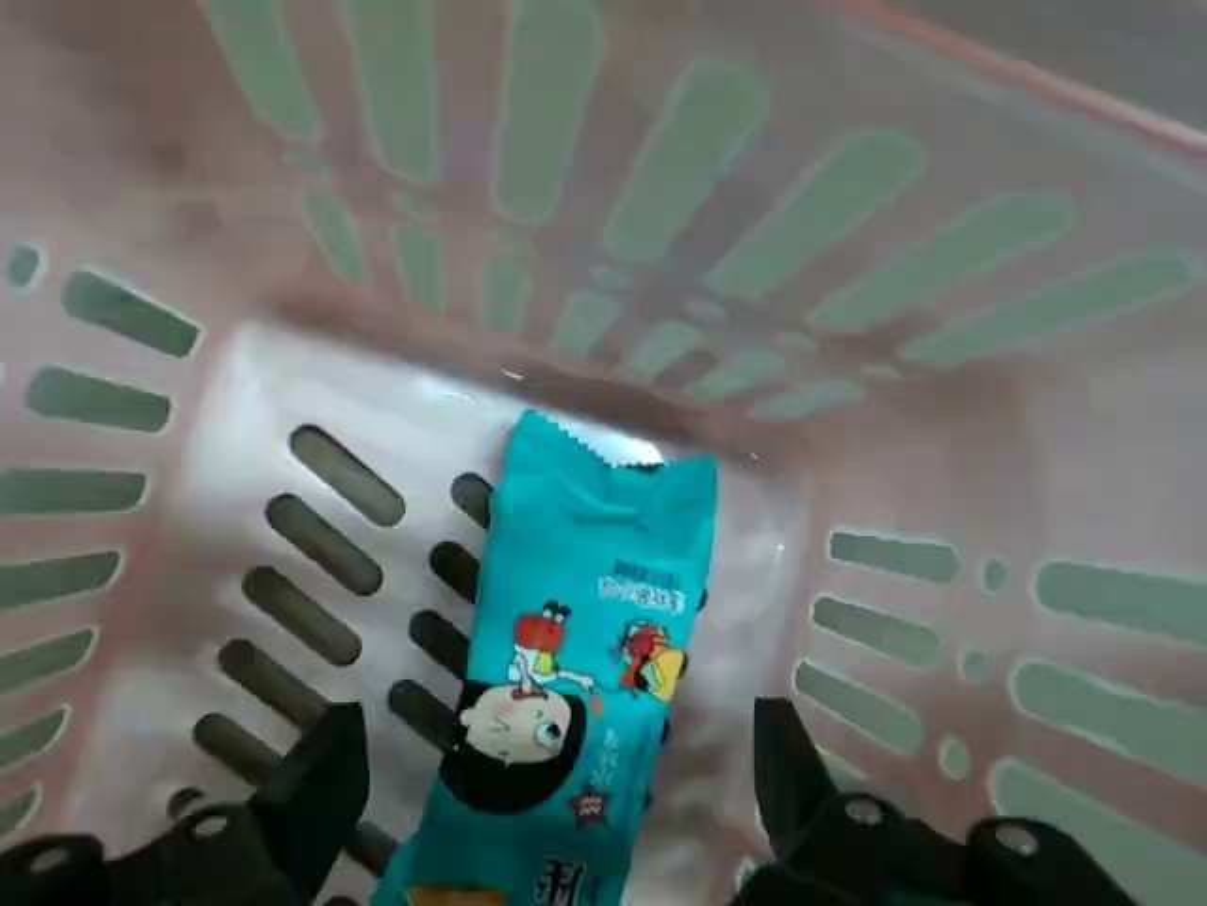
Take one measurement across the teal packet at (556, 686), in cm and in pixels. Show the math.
Real size ≈ 4.5 cm
Edges: (467, 661), (671, 718)
Apparent size = √((671 - 467)² + (718 - 661)²) = 212 px
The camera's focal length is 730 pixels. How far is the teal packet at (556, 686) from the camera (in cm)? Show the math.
Distance = focal length · real size / apparent size = 730 · 4.5 / 212 = 15.5 cm
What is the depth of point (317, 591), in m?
0.180
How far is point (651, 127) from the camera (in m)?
0.077
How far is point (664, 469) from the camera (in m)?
0.172
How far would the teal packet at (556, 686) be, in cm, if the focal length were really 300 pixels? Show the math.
Distance = focal length · real size / apparent size = 300 · 4.5 / 212 = 6.4 cm
